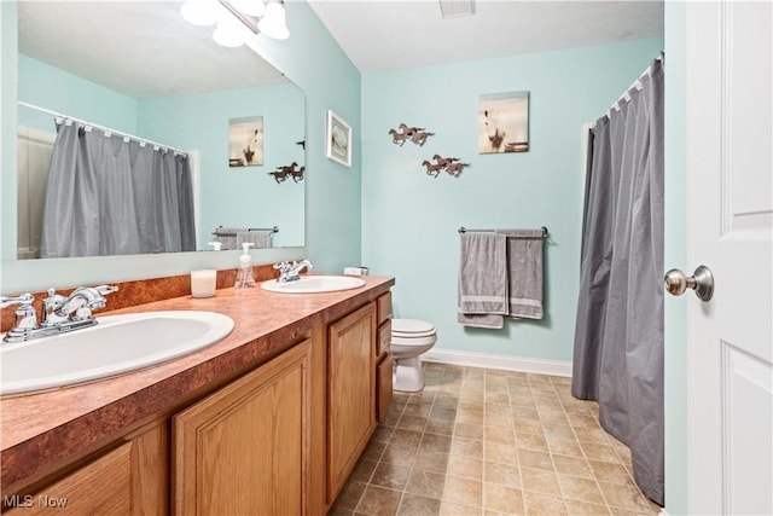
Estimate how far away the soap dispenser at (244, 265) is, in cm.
140.5
